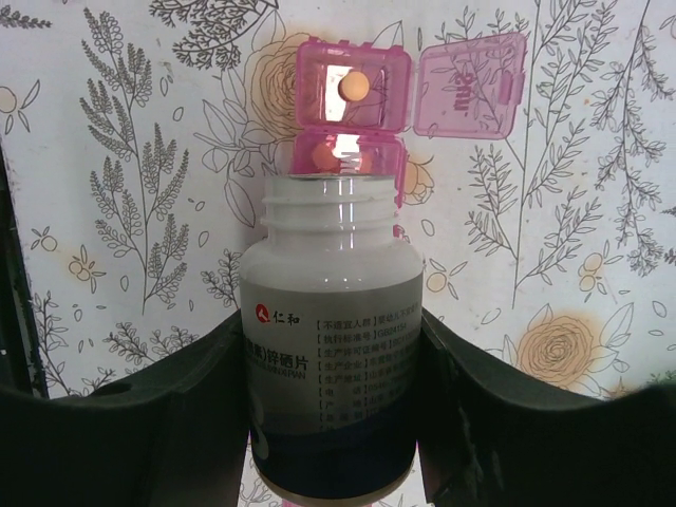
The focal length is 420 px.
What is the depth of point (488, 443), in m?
0.066
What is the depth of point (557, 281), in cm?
19.4
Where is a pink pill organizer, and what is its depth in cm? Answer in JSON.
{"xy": [466, 94], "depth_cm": 12.2}
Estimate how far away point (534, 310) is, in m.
0.196
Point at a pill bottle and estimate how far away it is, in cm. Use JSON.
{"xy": [332, 285], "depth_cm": 9.2}
